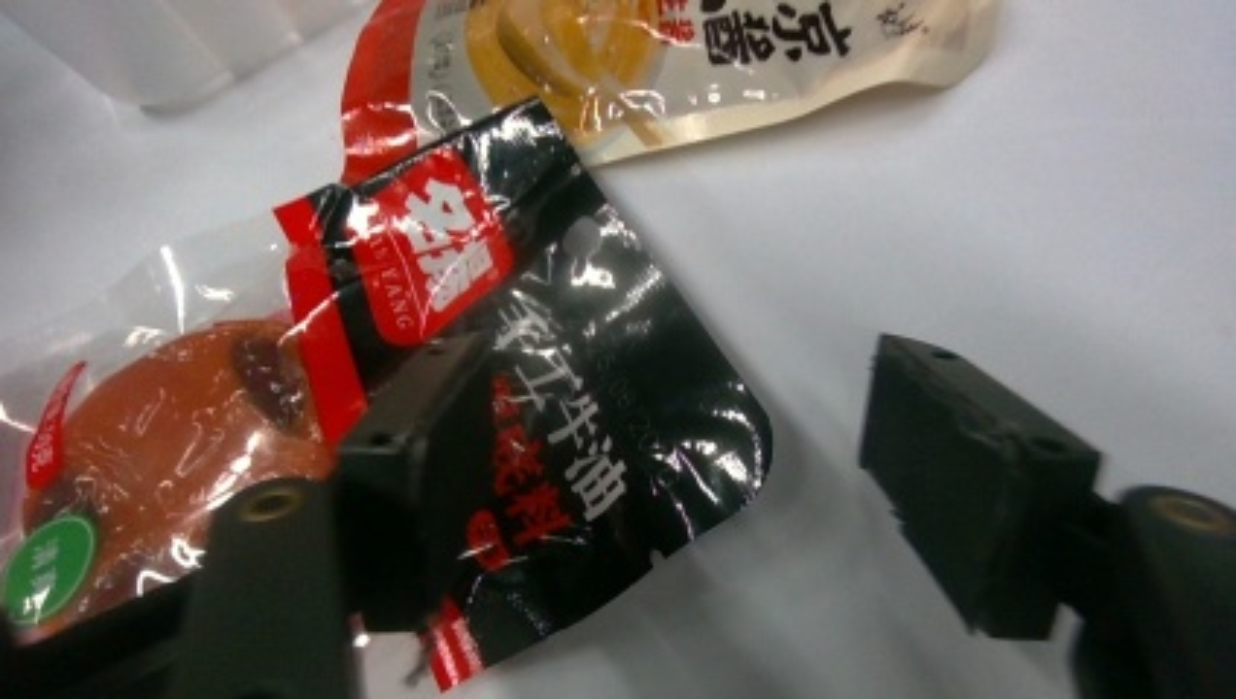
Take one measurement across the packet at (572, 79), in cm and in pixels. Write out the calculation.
Real span ≈ 15.5 cm
Opposite edges: (346, 91), (981, 59)
Apparent span = √((981 - 346)² + (91 - 59)²) = 636 px
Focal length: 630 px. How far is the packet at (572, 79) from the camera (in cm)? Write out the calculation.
Depth = focal length · real span / apparent span = 630 · 15.5 / 636 = 15.4 cm
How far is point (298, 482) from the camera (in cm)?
6.7
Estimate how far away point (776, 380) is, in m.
0.120
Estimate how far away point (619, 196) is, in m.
0.149
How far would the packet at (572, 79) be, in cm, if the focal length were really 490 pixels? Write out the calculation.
Depth = focal length · real span / apparent span = 490 · 15.5 / 636 = 11.9 cm
